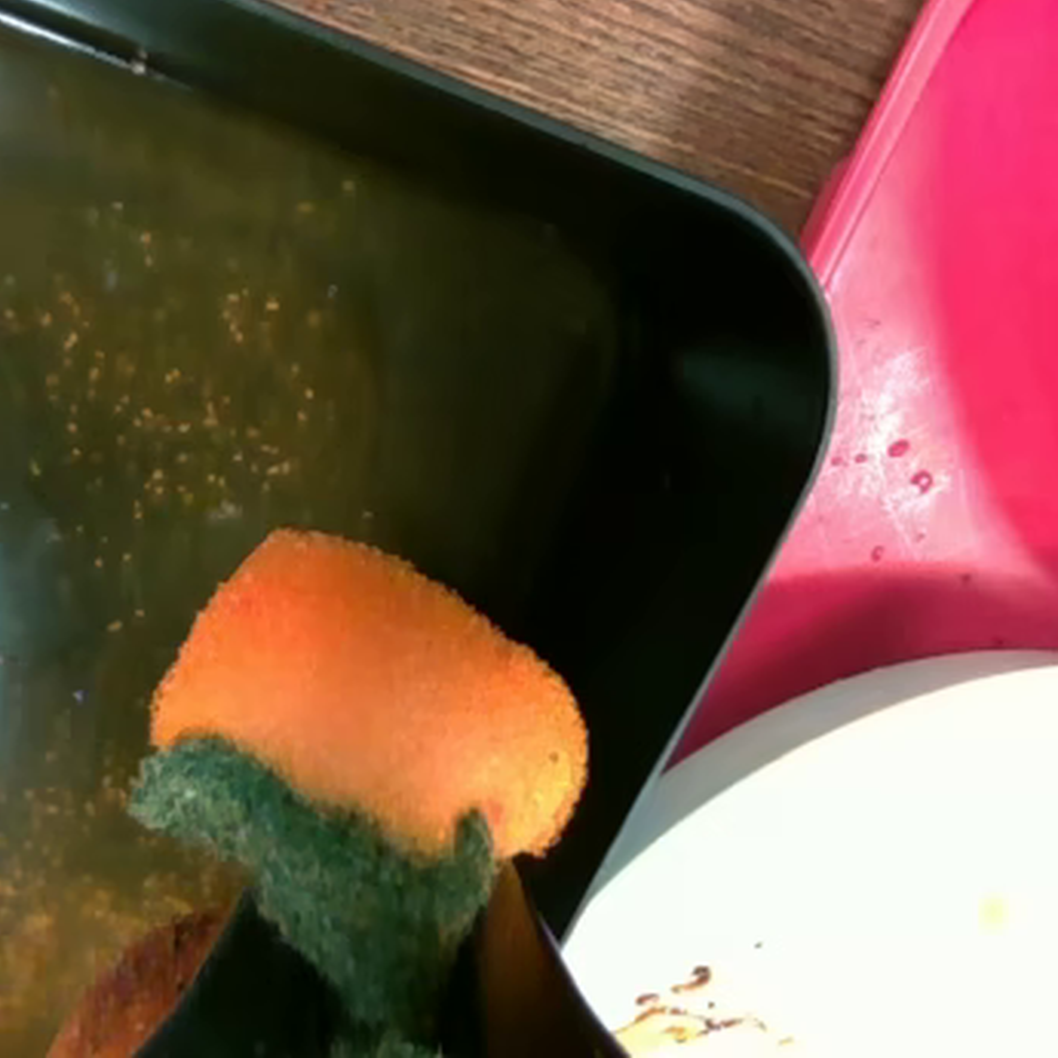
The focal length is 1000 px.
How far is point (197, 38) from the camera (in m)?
0.105
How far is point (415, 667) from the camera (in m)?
0.082
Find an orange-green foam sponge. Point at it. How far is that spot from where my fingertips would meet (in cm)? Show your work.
Where the fingertips would meet: pixel (381, 859), depth ≈ 9.5 cm
Orange-green foam sponge: pixel (345, 670), depth ≈ 8.1 cm
Forward = object depth - fingertip depth = 8.1 - 9.5 = -1.4 cm
Right of the fingertips ≈ -0.3 cm
Down from the fingertips ≈ -2.1 cm
Total distance = √(forward² + right² + down²) = √((-1.4)² + (-0.3)² + (-2.1)²) = 2.5 cm
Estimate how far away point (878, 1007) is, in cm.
20.9
